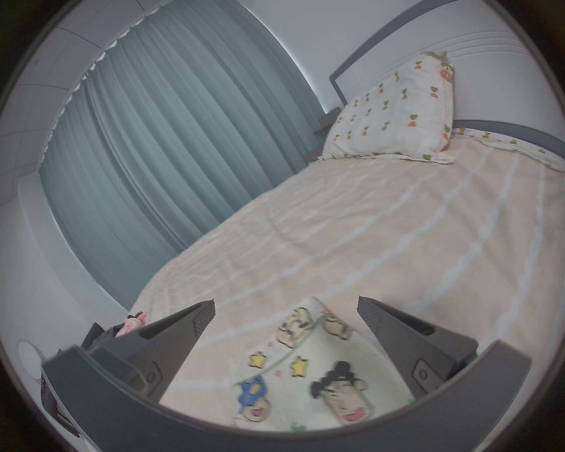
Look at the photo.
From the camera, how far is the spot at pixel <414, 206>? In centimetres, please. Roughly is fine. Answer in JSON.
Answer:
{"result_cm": 20}
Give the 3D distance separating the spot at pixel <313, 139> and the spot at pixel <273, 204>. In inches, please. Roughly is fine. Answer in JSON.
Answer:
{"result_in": 37}
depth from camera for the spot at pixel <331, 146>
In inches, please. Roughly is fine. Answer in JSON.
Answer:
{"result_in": 27}
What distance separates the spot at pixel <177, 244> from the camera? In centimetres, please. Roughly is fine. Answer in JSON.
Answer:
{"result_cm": 124}
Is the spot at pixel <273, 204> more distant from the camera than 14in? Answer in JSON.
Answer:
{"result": true}
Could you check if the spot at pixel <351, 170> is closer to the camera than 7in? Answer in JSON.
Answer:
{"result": false}
